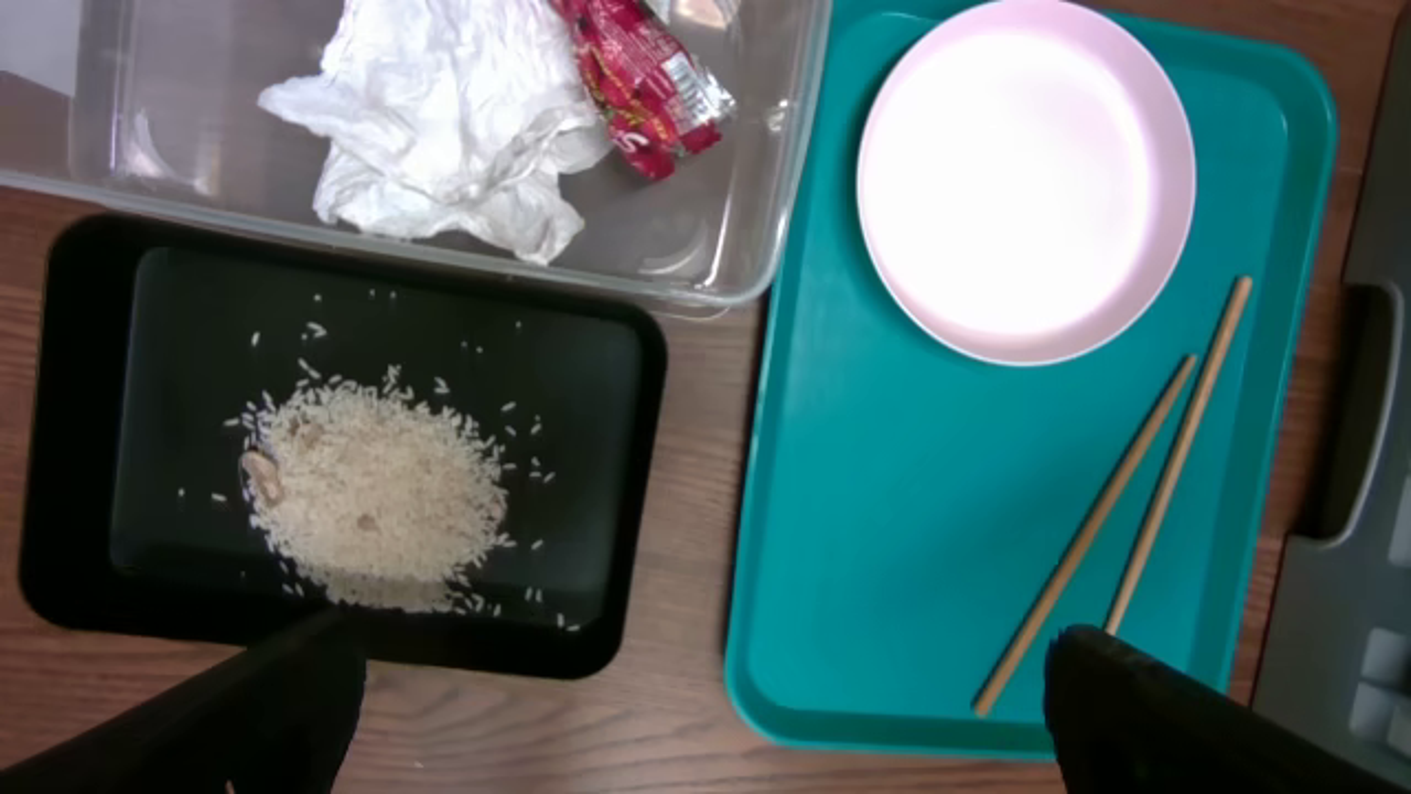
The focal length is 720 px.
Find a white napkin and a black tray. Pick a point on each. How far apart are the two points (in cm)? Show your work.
White napkin: pixel (448, 102), depth ~ 33.0 cm
Black tray: pixel (148, 561), depth ~ 36.0 cm
Difference in the image plane ~ 27.4 cm
Depth difference = 36.0 - 33.0 = 3.0 cm
Distance = sqrt(difference in the image plane**2 + depth difference**2) = sqrt(27.4**2 + 3.0**2) = 27.6 cm
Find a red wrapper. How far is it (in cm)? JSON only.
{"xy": [664, 100], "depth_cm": 34.1}
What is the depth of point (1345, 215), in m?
0.418
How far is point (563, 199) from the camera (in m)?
0.360
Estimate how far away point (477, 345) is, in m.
0.367
